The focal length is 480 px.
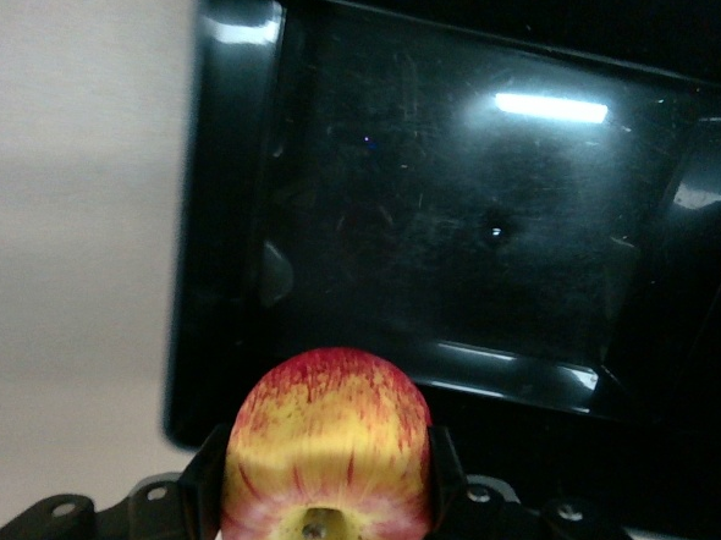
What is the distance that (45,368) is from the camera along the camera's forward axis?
13.18 inches

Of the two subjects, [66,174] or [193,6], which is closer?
[193,6]

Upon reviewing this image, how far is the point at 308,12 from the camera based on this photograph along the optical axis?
0.264 metres

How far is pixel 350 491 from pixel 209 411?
0.161 m

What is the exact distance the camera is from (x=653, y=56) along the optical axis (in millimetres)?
253

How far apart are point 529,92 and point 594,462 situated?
225mm

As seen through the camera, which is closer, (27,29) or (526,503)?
(526,503)

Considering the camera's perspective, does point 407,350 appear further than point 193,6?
Yes

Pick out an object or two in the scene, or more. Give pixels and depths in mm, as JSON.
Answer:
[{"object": "apple", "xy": [326, 457], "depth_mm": 122}]

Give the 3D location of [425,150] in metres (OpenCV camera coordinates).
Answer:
(0.039, -0.070, 0.283)

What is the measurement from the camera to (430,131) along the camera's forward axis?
279mm

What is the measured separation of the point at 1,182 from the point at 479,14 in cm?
30.2

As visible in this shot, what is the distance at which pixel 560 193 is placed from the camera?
287 mm

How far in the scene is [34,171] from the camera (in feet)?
0.972

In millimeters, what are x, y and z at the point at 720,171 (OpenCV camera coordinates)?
(213, -58, 280)

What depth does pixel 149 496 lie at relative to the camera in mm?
109

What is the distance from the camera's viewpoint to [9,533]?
0.313ft

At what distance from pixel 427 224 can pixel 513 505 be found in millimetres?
203
